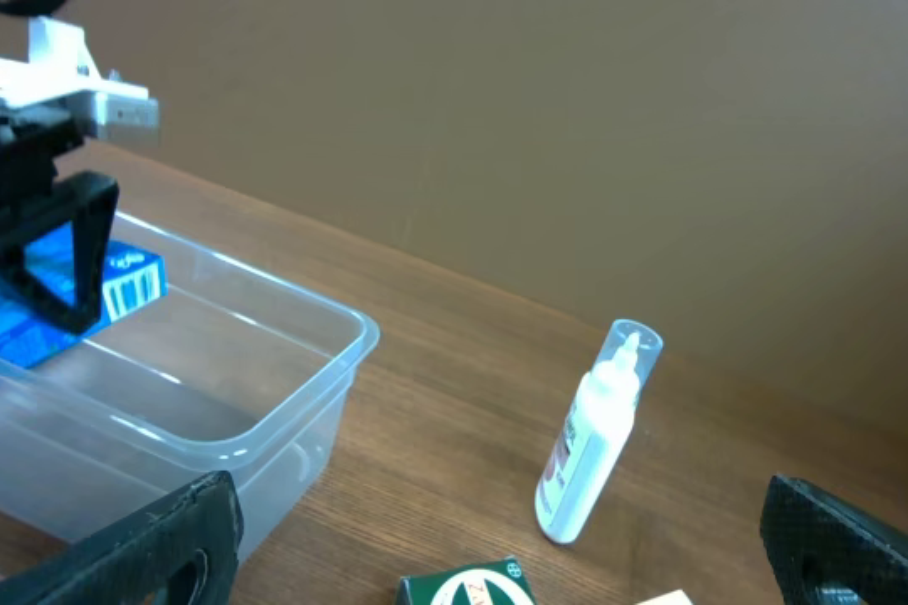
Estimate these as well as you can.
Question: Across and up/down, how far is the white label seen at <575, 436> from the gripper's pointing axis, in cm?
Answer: Right 3.3cm / down 12.8cm.

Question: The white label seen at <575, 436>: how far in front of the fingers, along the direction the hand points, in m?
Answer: ~0.179m.

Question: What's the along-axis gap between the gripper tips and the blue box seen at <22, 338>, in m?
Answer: ~0.141m.

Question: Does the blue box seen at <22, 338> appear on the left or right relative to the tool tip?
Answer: Left.

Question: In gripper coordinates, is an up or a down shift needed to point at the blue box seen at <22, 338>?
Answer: Down.

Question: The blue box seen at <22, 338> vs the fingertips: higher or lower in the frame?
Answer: Higher.

